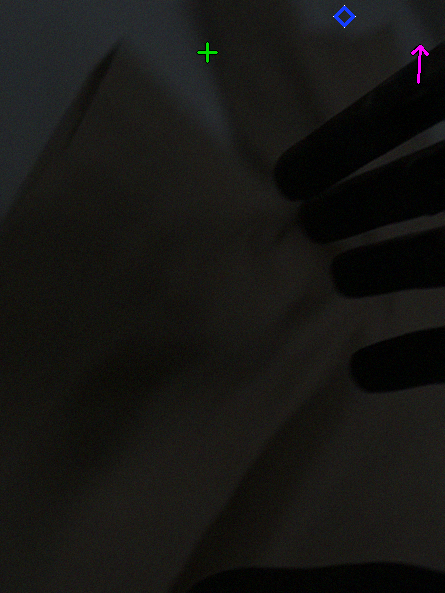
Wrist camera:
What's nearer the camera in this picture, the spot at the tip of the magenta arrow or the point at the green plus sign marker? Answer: the point at the green plus sign marker
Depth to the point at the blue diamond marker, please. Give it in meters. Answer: roughly 0.523 meters
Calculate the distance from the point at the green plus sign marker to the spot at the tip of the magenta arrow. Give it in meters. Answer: roughly 0.403 meters
